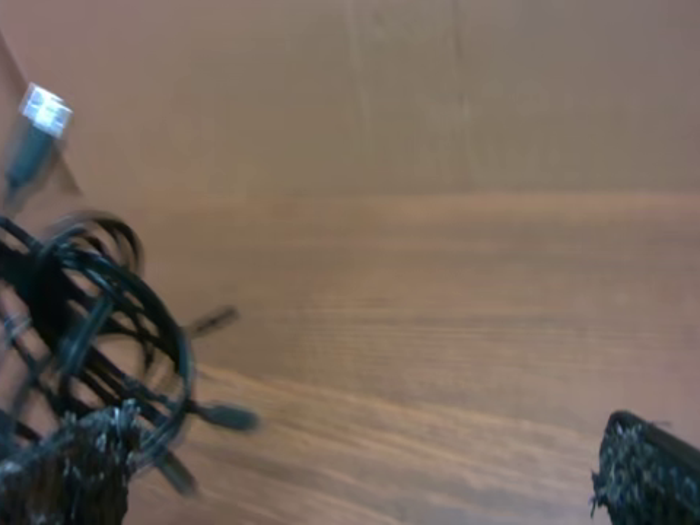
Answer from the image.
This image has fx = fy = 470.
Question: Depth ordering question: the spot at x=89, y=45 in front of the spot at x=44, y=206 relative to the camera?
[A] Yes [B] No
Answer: [A]

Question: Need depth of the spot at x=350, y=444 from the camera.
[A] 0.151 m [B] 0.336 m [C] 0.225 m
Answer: [B]

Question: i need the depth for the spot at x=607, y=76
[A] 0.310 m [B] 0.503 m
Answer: [B]

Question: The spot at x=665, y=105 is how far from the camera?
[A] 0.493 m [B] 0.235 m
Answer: [A]

